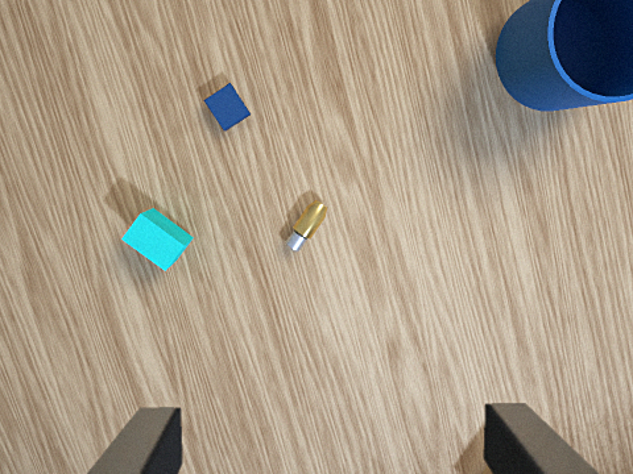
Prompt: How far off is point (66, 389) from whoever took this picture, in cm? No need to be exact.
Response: 44

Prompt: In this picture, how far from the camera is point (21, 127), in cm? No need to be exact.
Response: 41

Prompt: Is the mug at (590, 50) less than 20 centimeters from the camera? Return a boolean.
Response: false

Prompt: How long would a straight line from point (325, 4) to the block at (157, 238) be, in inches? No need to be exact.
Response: 8

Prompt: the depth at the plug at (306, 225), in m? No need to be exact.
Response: 0.41

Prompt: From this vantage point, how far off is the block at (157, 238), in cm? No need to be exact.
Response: 39

